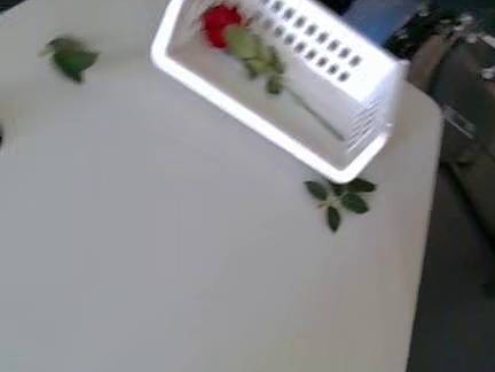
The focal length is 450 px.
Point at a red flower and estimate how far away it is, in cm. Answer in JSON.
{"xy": [214, 22], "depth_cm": 73.8}
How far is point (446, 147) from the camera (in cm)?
244.6
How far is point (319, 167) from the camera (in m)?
0.712
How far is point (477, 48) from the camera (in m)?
3.372
